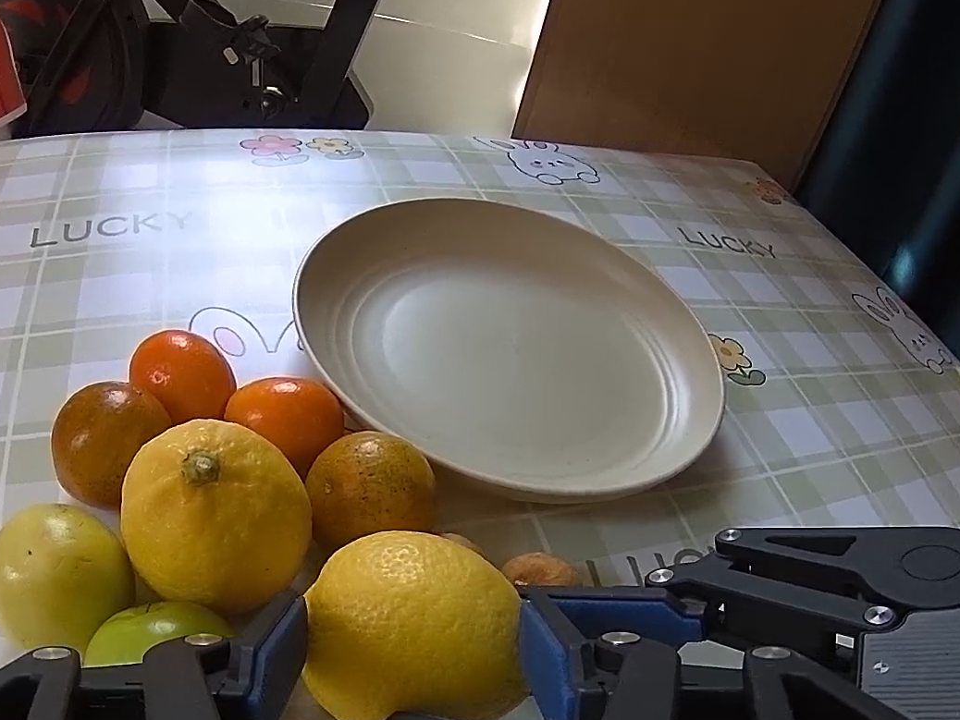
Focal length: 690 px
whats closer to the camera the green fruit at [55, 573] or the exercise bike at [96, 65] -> The green fruit
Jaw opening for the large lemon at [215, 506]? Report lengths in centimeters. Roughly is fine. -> Approx. 5 cm
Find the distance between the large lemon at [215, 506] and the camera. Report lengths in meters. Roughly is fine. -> Approx. 0.16 m
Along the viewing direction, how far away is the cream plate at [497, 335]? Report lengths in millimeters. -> Approx. 313 mm
